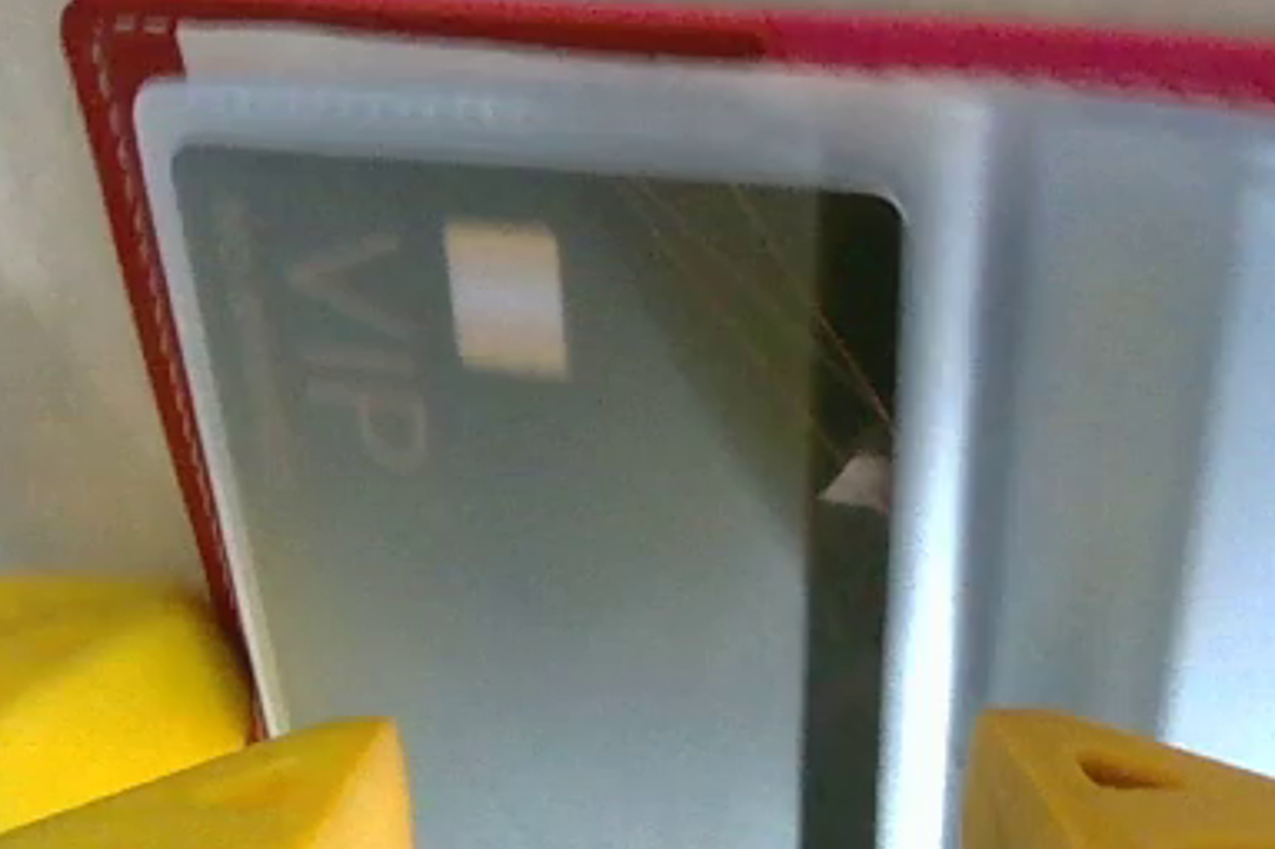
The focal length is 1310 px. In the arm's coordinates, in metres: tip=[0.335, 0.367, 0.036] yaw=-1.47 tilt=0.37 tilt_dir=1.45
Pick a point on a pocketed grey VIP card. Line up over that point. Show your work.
Pocketed grey VIP card: pixel (510, 554)
Spot straight below the gripper: (714, 725)
Error right in the picture ~ -0.016 m
Error up in the picture ~ 0.012 m
Picture right, in the arm's axes = (cos(yaw), sin(yaw)) = (cos(-1.47), sin(-1.47)) = (0.101, -0.995)
Picture up, in the arm's axes = (-sin(yaw), cos(yaw)) = (0.995, 0.101)
Move = error right * picture right + error up * picture up = -0.016 * (0.101, -0.995) + 0.012 * (0.995, 0.101) = (0.010, 0.017) m
Goal = tip + move = (0.335, 0.367) + (0.010, 0.017) = (0.345, 0.384) m
Distance to move = sqrt(0.010**2 + 0.017**2) = 0.01972 m
Already lined up (within 0.02 m)? 0.01972 < 0.02, so yes
